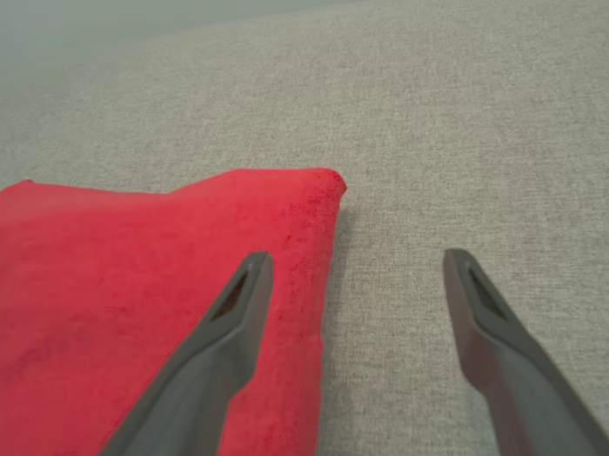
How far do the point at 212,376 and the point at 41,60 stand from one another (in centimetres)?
49.9

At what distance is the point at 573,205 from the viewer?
0.561ft

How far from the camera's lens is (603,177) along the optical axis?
175mm

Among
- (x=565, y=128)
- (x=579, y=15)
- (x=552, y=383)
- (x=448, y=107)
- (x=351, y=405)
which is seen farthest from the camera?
(x=579, y=15)

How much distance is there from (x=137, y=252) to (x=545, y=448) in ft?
0.485

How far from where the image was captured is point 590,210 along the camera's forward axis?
16.8 centimetres

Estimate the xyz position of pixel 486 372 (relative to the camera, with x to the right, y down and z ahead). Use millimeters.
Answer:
(34, 27, 78)

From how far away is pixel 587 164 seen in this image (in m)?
0.182

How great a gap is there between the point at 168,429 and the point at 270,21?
0.377m

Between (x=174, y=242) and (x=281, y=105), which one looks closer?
(x=174, y=242)

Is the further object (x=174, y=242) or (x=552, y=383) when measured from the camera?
(x=174, y=242)

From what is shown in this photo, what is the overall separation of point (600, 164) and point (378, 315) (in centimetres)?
12.2

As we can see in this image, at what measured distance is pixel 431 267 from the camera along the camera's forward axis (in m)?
0.172

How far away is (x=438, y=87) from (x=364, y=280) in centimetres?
13.2

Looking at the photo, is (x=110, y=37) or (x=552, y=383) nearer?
(x=552, y=383)

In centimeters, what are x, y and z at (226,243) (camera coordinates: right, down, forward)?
(-2.8, 0.6, 16.3)

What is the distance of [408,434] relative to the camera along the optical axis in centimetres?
13.9

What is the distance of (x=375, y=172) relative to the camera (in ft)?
0.692

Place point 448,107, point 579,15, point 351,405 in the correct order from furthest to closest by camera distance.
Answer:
point 579,15
point 448,107
point 351,405

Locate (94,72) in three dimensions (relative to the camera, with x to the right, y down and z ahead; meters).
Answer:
(-0.183, -0.137, 0.388)

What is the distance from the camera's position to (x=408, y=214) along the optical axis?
19.1 centimetres

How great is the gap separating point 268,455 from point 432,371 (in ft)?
0.208

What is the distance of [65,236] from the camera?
17.4cm
